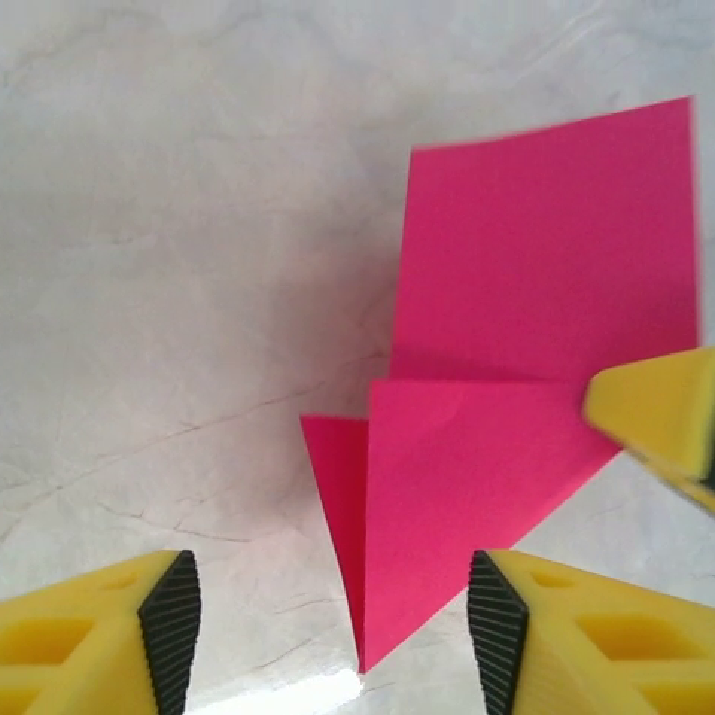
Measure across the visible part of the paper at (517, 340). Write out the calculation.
Physical size: about 19.2 cm
Edge pixels: (391, 650), (609, 115)
Size in the image = sqrt((609 - 391)^2 + (650 - 115)^2) = 578 px
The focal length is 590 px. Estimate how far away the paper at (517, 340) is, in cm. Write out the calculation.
Distance = focal length * physical size / size in the image = 590 * 19.2 / 578 = 19.6 cm
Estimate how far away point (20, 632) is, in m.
0.069
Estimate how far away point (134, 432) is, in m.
0.224
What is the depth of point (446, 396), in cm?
18.2
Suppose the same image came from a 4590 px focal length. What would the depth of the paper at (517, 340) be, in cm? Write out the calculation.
Distance = focal length * physical size / size in the image = 4590 * 19.2 / 578 = 152.5 cm
